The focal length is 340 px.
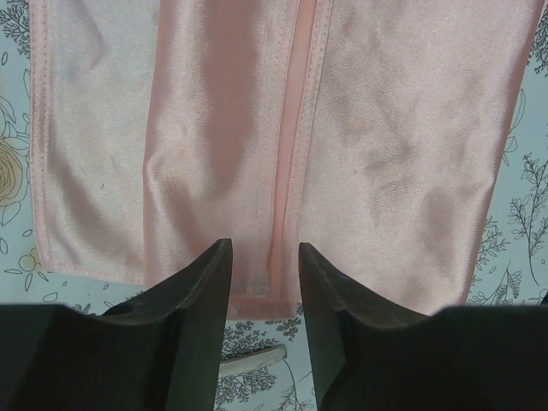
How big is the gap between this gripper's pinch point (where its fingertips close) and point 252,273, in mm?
40

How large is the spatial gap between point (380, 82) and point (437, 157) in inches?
1.96

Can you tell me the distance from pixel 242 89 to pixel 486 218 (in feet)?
0.520

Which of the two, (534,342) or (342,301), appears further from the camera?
(342,301)

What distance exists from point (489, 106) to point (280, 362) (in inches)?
7.39

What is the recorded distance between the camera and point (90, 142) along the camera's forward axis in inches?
6.50

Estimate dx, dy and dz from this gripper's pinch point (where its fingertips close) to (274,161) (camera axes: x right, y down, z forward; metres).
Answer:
(0.005, -0.042, 0.023)

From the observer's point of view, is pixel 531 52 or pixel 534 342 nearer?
pixel 534 342

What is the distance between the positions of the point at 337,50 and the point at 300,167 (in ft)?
0.191

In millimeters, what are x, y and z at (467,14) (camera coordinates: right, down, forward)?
(98, -95, 162)

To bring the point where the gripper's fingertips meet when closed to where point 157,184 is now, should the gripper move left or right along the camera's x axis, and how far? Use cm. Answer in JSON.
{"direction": "left", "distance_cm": 5.2}

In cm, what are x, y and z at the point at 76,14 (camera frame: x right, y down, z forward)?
(-8.6, -8.8, 15.0)

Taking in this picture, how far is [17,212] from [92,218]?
37mm

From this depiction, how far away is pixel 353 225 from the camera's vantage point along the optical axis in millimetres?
187

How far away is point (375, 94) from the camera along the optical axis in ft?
0.546

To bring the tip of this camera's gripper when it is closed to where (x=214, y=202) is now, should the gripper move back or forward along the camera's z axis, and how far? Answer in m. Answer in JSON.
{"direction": "forward", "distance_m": 0.023}

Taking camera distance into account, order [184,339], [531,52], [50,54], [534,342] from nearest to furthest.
1. [534,342]
2. [184,339]
3. [50,54]
4. [531,52]

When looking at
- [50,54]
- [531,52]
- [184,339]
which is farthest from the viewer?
[531,52]

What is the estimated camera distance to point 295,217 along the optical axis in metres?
0.181

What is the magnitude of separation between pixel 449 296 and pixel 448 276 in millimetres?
12

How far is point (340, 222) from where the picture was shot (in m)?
0.186

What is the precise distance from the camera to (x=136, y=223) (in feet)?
0.585

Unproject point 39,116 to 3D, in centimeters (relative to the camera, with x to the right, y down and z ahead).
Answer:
(-10.9, -4.4, 16.0)

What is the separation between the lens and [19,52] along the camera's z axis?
0.152m

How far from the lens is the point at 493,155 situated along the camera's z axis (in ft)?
0.580

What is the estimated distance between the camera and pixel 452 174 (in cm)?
17.9
